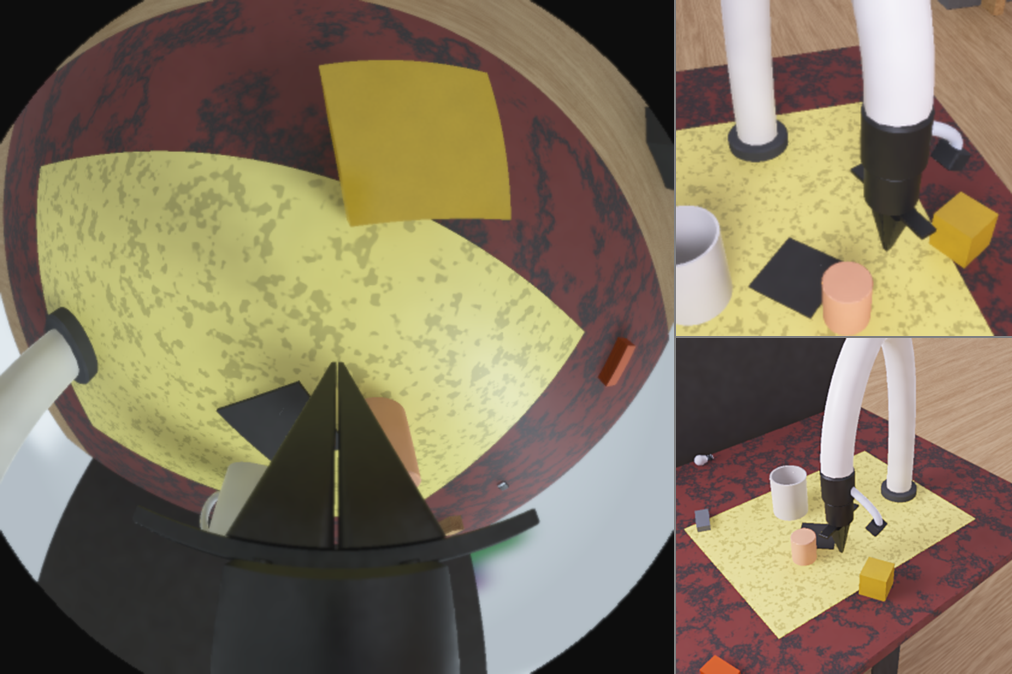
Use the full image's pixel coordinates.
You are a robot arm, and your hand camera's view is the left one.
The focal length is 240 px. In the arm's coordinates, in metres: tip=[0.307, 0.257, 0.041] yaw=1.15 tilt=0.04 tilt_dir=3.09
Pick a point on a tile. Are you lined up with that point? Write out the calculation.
Tile: at (267, 417)
Spot straight below the gripper: (338, 334)
Gap right in the image ≈ -0.055 m
Gap up in the image ≈ -0.073 m
Image right, in the arm's axes = (cos(yaw), sin(yaw)) = (cos(1.15), sin(1.15)) = (0.408, 0.913)
Image up, in the arm's axes = (-sin(yaw), cos(yaw)) = (-0.913, 0.408)
Move = gap right * image right + gap up * image up = -0.055 * (0.408, 0.913) + (-0.073) * (-0.913, 0.408) = (0.044, -0.080) m
New position = tip + move = (0.307, 0.257) + (0.044, -0.080) = (0.351, 0.177) m
Length of the move = sqrt(0.044^2 + (-0.080)^2) = 0.091 m
Lined up (within 0.02 m)? 0.091 >= 0.02, so no
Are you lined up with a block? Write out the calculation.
Block: at (606, 366)
Spot straight below the gripper: (338, 334)
Gap right in the image ≈ 0.320 m
Gap up in the image ≈ -0.037 m
Image right, in the arm's axes = (cos(yaw), sin(yaw)) = (cos(1.15), sin(1.15)) = (0.408, 0.913)
Image up, in the arm's axes = (-sin(yaw), cos(yaw)) = (-0.913, 0.408)
Move = gap right * image right + gap up * image up = 0.320 * (0.408, 0.913) + (-0.037) * (-0.913, 0.408) = (0.164, 0.277) m
New position = tip + move = (0.307, 0.257) + (0.164, 0.277) = (0.471, 0.534) m
Length of the move = sqrt(0.164^2 + 0.277^2) = 0.322 m
Lined up (within 0.02 m)? 0.322 >= 0.02, so no
